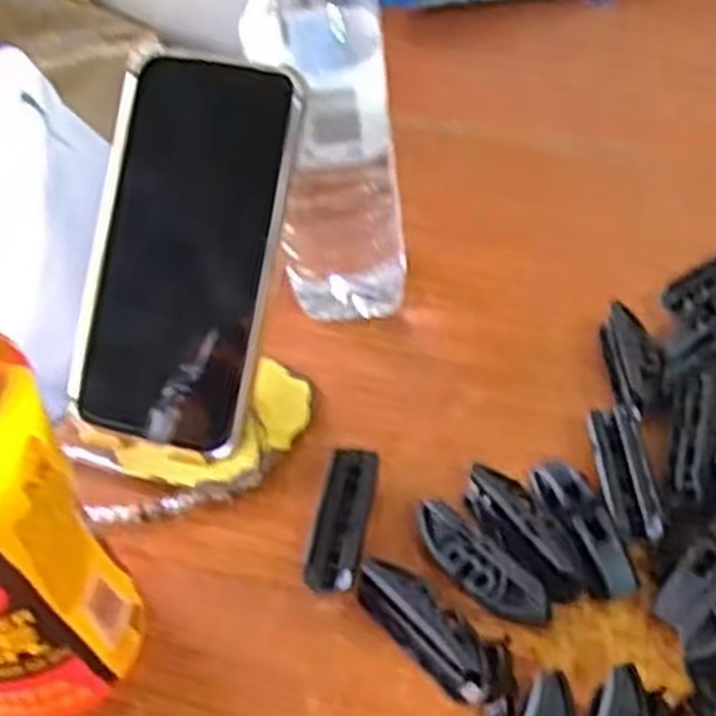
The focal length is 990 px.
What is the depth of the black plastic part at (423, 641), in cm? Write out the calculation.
Endpoints: (362, 563), (487, 694)
Real size ≈ 7.0 cm
Size in pixels = √((487 - 362)² + (694 - 563)²) = 181 px
Depth = focal length · real size / size in pixels = 990 · 7.0 / 181 = 38.3 cm
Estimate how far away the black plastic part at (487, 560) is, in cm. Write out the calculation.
Endpoints: (417, 509), (549, 620)
Real size ≈ 7.0 cm
Size in pixels = √((549 - 417)² + (620 - 509)²) = 172 px
Depth = focal length · real size / size in pixels = 990 · 7.0 / 172 = 40.3 cm
